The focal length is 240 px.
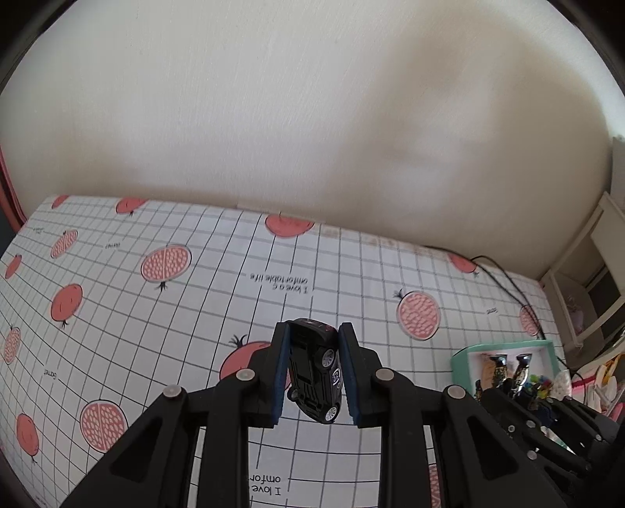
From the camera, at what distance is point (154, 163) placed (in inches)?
13.73

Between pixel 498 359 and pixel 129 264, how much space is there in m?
0.48

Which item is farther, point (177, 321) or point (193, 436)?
point (177, 321)

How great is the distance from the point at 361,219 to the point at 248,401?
381mm

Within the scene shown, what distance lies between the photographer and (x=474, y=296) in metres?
0.30

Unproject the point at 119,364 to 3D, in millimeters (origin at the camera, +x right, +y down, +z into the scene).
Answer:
(-198, 99, 171)

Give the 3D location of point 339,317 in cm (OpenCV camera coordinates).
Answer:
(2.9, 5.2, 25.3)

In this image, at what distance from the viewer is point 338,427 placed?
7.03 inches

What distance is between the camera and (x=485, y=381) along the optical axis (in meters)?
0.20

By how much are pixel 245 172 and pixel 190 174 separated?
110 mm

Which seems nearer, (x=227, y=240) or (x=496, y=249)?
(x=227, y=240)

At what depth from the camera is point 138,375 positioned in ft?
0.56

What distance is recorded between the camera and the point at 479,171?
0.30 m

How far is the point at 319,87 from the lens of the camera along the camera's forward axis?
0.25 m

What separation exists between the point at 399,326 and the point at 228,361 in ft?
0.61

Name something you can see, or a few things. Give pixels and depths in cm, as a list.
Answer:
- tablecloth (195,313): 22.8 cm
- black toy car (315,374): 11.3 cm

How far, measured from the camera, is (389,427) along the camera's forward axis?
5.5 cm

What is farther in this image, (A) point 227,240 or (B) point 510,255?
(B) point 510,255
